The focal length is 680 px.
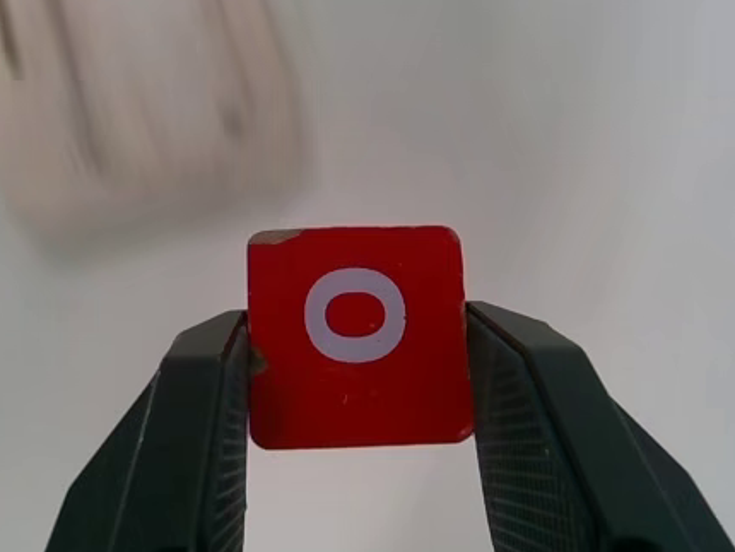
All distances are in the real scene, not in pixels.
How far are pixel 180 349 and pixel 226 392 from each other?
0.037 feet

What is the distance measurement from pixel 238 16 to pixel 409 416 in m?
0.124

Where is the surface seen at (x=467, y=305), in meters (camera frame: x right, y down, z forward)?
(0.015, 0.004, 0.102)

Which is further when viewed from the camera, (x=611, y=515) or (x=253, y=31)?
(x=253, y=31)

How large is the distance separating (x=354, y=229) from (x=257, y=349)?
0.075 ft

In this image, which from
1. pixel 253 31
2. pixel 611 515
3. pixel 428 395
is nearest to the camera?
pixel 611 515

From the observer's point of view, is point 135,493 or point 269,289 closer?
point 135,493

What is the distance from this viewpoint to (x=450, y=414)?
9.6cm

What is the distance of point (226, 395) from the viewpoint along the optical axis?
0.074 m

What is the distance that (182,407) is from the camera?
0.070 meters

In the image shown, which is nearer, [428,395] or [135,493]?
[135,493]

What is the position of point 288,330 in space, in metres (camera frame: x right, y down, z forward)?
(-0.011, 0.008, 0.097)

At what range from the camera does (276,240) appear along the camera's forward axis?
0.101 meters

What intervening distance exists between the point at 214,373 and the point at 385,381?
29mm

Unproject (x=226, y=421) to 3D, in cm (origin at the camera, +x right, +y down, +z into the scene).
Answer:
(-1.5, 1.5, 7.1)

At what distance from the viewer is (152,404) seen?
7.0cm

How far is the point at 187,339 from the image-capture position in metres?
0.086

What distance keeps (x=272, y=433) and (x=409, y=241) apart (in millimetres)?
34

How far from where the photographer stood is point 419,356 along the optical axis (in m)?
0.097

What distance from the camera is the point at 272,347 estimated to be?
0.096 m

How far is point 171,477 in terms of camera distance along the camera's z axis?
0.062m

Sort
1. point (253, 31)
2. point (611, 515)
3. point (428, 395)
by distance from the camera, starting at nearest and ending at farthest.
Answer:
point (611, 515) → point (428, 395) → point (253, 31)
